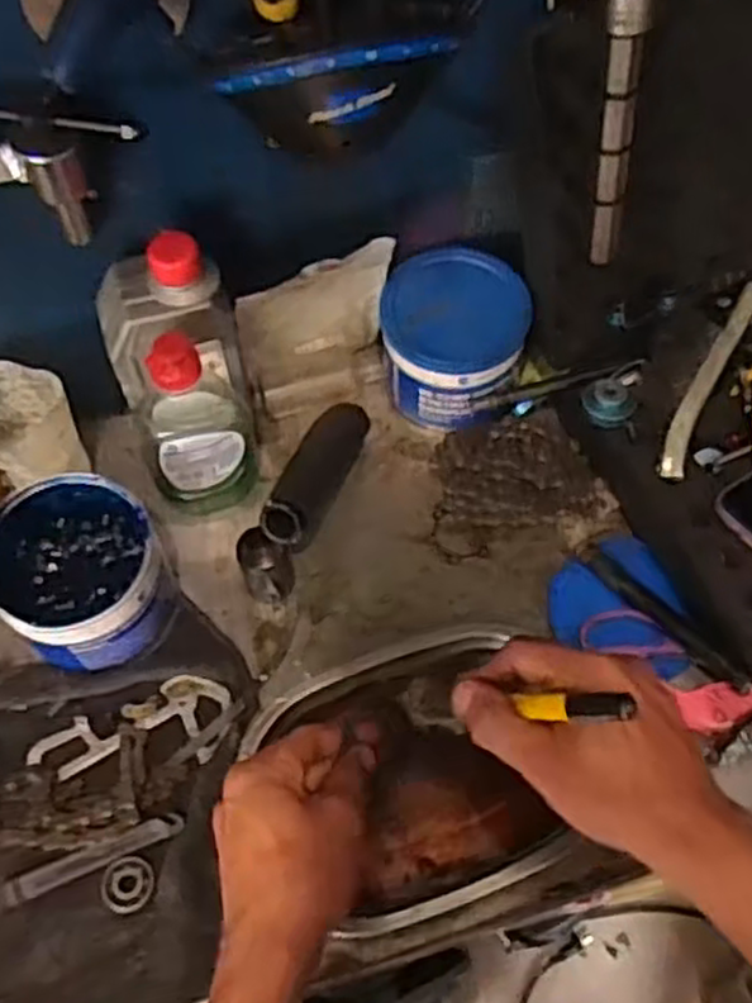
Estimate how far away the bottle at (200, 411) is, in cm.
62.6
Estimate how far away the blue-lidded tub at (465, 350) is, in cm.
68.8
